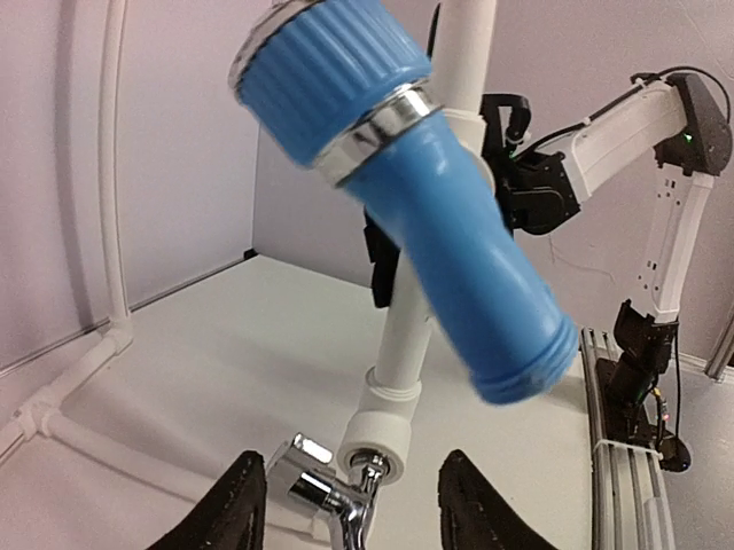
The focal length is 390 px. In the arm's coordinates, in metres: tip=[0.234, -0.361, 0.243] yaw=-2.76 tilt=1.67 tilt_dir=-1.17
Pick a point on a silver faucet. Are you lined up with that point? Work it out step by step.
Silver faucet: at (304, 484)
Spot straight below the gripper: (358, 465)
Offset right in the image ≈ -0.016 m
Offset up in the image ≈ 0.037 m, after correcting for the viewing angle (in raw pixels, the point is below the landing spot)
Image right, in the arm's axes = (cos(yaw), sin(yaw)) = (cos(-2.76), sin(-2.76)) = (-0.928, -0.372)
Image up, in the arm's axes = (-sin(yaw), cos(yaw)) = (0.372, -0.928)
Move = offset right × image right + offset up × image up = -0.016 × (-0.928, -0.372) + 0.037 × (0.372, -0.928) = (0.029, -0.028) m
Target = tip + move = (0.234, -0.361) + (0.029, -0.028) = (0.263, -0.389) m
Distance to move = √(0.029² + (-0.028)²) = 0.040 m
Lined up (within 0.02 m)? 0.040 ≥ 0.02, so no
